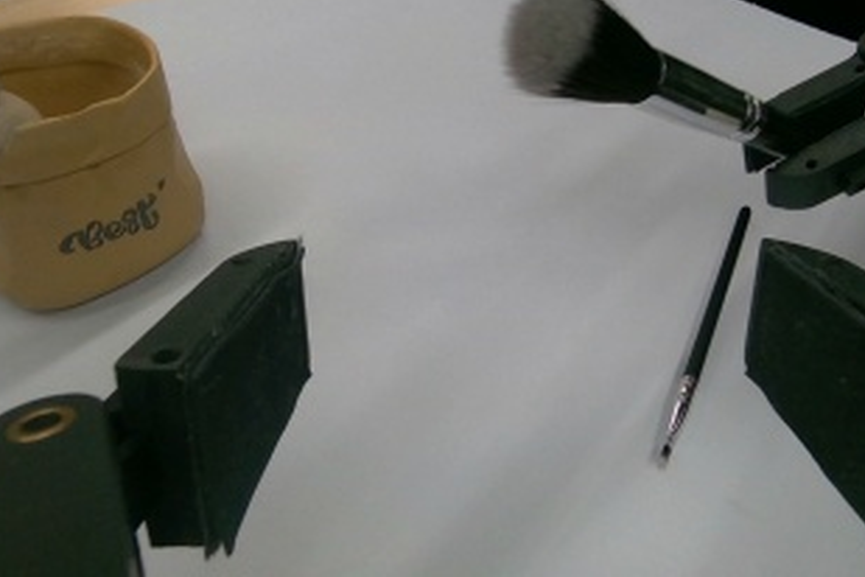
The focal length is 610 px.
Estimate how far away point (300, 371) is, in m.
0.093
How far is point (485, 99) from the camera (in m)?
0.346
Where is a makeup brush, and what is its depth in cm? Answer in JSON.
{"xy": [580, 57], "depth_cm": 11.4}
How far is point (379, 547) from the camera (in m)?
0.179
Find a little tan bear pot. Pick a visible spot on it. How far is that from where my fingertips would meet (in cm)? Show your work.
Where the fingertips would meet: pixel (517, 281), depth ≈ 11.4 cm
Little tan bear pot: pixel (74, 205), depth ≈ 19.7 cm
Forward = object depth − fingertip depth = 19.7 − 11.4 = 8.3 cm
Right of the fingertips ≈ -13.7 cm
Down from the fingertips ≈ -1.9 cm
Straight-line distance = √(forward² + right² + down²) = √(8.3² + (-13.7)² + (-1.9)²) = 16.1 cm
